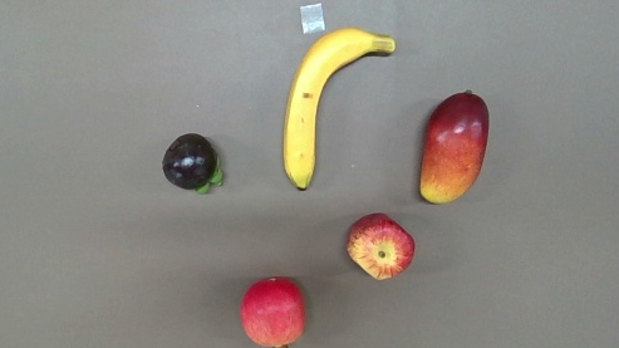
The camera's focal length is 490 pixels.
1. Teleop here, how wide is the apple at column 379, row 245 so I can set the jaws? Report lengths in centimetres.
~7.0 centimetres
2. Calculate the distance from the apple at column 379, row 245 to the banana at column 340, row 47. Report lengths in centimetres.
~21.4 centimetres
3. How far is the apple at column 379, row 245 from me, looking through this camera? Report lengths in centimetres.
~51.8 centimetres
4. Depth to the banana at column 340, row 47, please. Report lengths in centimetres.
~51.1 centimetres
